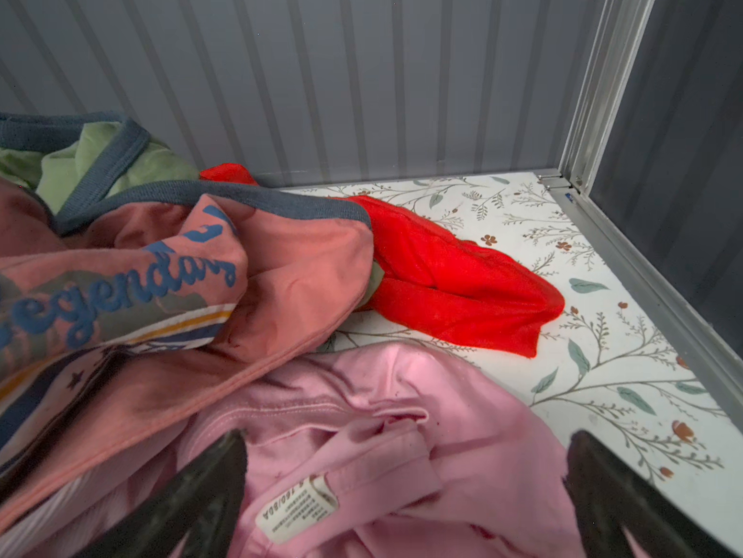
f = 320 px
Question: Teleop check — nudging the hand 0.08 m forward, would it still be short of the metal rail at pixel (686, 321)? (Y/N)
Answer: Y

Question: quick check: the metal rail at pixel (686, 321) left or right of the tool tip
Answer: right

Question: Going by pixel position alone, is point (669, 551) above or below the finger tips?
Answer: below

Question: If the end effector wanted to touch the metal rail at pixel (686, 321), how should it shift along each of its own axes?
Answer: right by 0.245 m; down by 0.081 m; forward by 0.164 m

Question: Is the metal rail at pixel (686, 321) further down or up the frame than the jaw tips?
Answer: up

